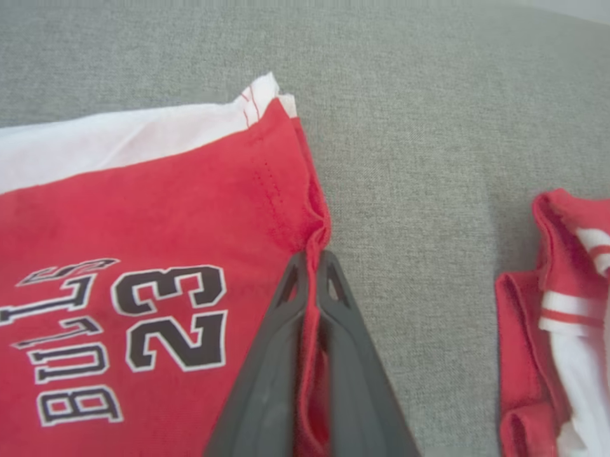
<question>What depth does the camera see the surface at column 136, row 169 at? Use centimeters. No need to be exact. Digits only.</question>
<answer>13</answer>
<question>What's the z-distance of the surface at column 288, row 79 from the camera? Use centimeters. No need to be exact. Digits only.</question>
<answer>16</answer>
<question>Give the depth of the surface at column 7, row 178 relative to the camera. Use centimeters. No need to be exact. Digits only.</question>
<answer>13</answer>
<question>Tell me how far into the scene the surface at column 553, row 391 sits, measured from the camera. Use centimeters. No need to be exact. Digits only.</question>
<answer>11</answer>
